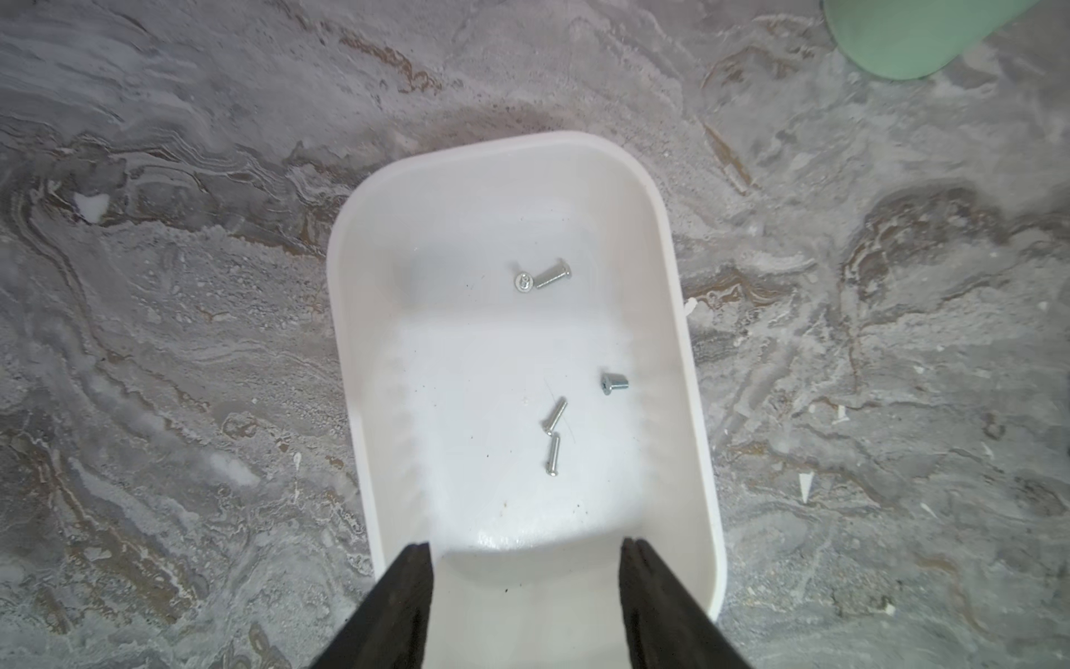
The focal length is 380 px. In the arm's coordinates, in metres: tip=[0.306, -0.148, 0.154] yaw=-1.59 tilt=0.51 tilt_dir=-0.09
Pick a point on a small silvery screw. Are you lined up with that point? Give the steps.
Small silvery screw: pixel (555, 437)
Where the gripper would land: (518, 437)
Error right in the image ≈ 0.023 m
Error up in the image ≈ 0.000 m
Image right, in the arm's axes = (cos(yaw), sin(yaw)) = (cos(-1.59), sin(-1.59)) = (-0.019, -1.000)
Image up, in the arm's axes = (-sin(yaw), cos(yaw)) = (1.000, -0.019)
Move = error right · image right + error up · image up = 0.023 · (-0.019, -1.000) + 0.000 · (1.000, -0.019) = (0.000, -0.023) m
Goal = tip + move = (0.306, -0.148) + (0.000, -0.023) = (0.306, -0.171) m
Length of the move = √(0.000² + (-0.023)²) = 0.023 m
Lined up (within 0.02 m)? 0.023 ≥ 0.02, so no
